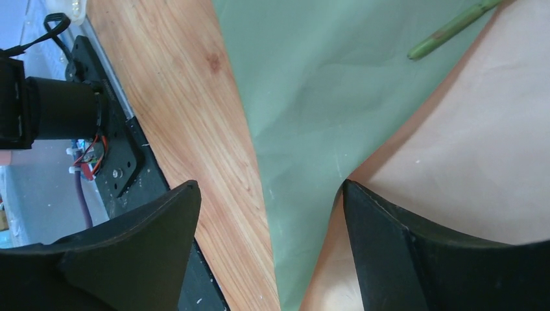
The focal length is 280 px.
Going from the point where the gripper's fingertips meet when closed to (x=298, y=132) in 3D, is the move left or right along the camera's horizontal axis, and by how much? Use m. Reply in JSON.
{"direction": "right", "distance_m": 0.022}

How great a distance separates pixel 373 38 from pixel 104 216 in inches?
13.44

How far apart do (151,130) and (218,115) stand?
0.10m

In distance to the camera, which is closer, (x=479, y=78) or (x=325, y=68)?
(x=479, y=78)

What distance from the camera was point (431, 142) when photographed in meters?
0.13

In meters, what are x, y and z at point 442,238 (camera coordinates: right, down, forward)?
(0.045, 0.023, 0.073)

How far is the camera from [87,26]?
1.116 feet

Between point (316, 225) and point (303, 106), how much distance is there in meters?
0.07

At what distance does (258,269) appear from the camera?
19.9 centimetres

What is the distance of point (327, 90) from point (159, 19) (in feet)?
0.61

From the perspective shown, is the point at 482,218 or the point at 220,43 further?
the point at 220,43

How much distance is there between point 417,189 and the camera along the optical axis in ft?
0.43

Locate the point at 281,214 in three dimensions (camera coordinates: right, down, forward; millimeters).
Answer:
(6, 40, 183)

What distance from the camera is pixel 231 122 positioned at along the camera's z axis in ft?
0.68

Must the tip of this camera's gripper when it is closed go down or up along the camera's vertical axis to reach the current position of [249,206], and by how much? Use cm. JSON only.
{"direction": "down", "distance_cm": 2.0}

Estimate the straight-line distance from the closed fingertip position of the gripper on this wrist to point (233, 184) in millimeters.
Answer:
64

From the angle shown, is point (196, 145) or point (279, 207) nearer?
point (279, 207)

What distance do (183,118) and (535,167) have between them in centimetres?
22.6

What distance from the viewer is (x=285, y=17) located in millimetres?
173

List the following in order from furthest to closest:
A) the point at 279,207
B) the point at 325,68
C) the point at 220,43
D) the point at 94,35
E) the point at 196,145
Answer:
the point at 94,35
the point at 196,145
the point at 220,43
the point at 279,207
the point at 325,68

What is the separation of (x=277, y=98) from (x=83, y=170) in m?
0.30

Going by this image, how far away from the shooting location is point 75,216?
1.265 feet

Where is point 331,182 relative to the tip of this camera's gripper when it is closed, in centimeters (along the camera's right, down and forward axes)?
(4.0, -0.2, 1.1)

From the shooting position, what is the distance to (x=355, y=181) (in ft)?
0.49

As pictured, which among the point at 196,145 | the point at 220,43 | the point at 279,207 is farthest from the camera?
the point at 196,145

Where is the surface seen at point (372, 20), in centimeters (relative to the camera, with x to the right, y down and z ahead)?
(5.1, -6.9, 14.2)

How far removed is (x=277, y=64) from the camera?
17.9cm
